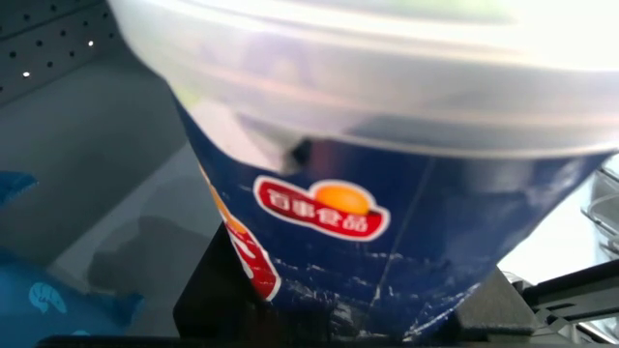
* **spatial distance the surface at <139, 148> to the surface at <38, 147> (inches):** 3.3
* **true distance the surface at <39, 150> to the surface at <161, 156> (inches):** 4.0
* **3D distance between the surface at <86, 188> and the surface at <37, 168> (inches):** 1.8
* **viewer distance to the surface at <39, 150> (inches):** 11.3
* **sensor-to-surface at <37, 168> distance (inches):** 10.9
